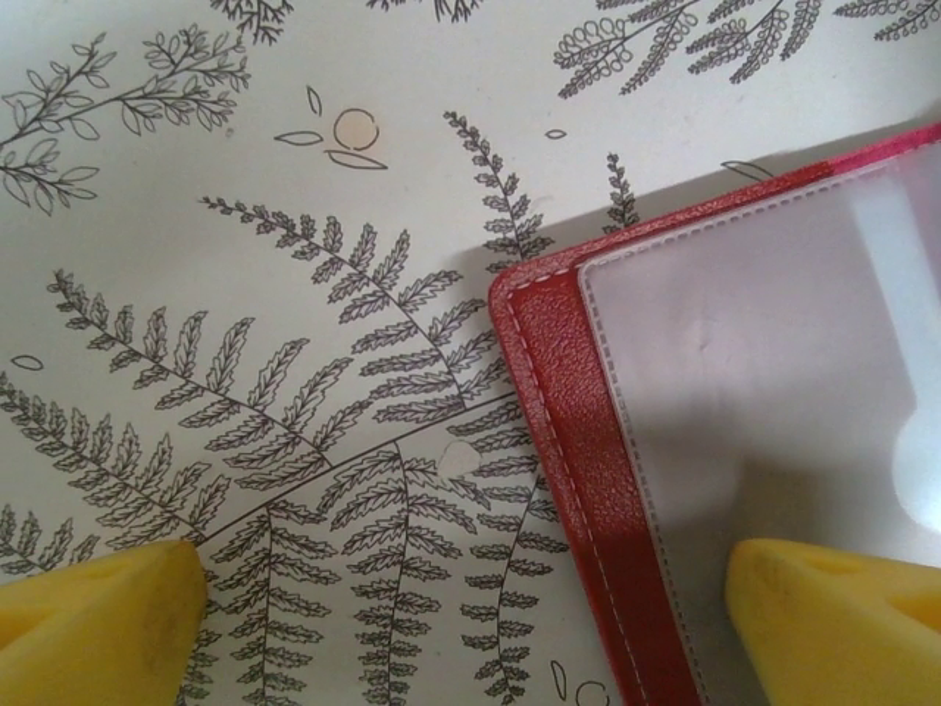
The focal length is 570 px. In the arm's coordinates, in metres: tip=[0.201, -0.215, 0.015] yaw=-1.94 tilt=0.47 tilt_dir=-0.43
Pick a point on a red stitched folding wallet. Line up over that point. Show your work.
Red stitched folding wallet: at (724, 364)
Spot straight below the gripper: (485, 556)
Gap right in the image ~ 0.039 m
Gap up in the image ~ 0.031 m
Image right, in the arm's axes = (cos(yaw), sin(yaw)) = (cos(-1.94), sin(-1.94)) = (-0.361, -0.933)
Image up, in the arm's axes = (-sin(yaw), cos(yaw)) = (0.933, -0.361)
Move = gap right * image right + gap up * image up = 0.039 * (-0.361, -0.933) + 0.031 * (0.933, -0.361) = (0.015, -0.048) m
Goal = tip + move = (0.201, -0.215) + (0.015, -0.048) = (0.216, -0.263) m
Length of the move = sqrt(0.015**2 + (-0.048)**2) = 0.050 m
Already lined up (within 0.02 m)? 0.050 >= 0.02, so no
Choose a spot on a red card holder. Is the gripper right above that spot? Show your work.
Red card holder: at (540, 315)
Spot straight below the gripper: (485, 556)
Gap right in the image ~ 0.009 m
Gap up in the image ~ 0.040 m
Image right, in the arm's axes = (cos(yaw), sin(yaw)) = (cos(-1.94), sin(-1.94)) = (-0.361, -0.933)
Image up, in the arm's axes = (-sin(yaw), cos(yaw)) = (0.933, -0.361)
Move = gap right * image right + gap up * image up = 0.009 * (-0.361, -0.933) + 0.040 * (0.933, -0.361) = (0.034, -0.023) m
Goal = tip + move = (0.201, -0.215) + (0.034, -0.023) = (0.235, -0.238) m
Length of the move = sqrt(0.034**2 + (-0.023)**2) = 0.041 m
Lined up (within 0.02 m)? 0.041 >= 0.02, so no
